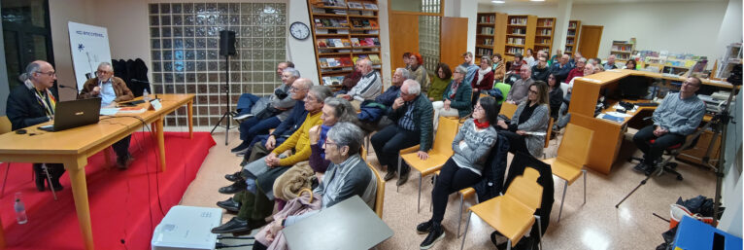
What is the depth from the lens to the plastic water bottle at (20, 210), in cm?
229.9
